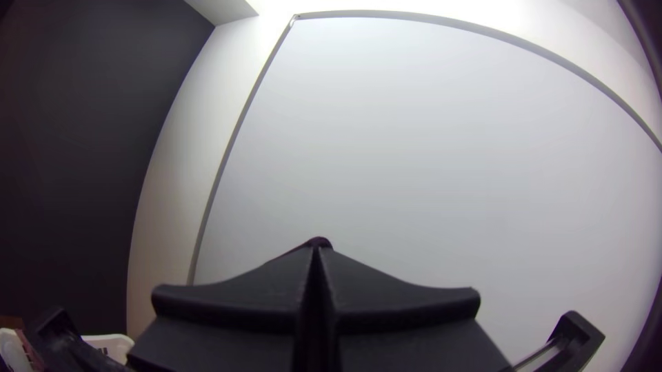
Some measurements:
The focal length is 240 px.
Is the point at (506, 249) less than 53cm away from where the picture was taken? yes
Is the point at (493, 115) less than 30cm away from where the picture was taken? no
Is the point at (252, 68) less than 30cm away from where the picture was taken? no
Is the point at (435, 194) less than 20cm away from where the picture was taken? no
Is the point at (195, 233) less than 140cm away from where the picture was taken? yes
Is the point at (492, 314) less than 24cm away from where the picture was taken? no
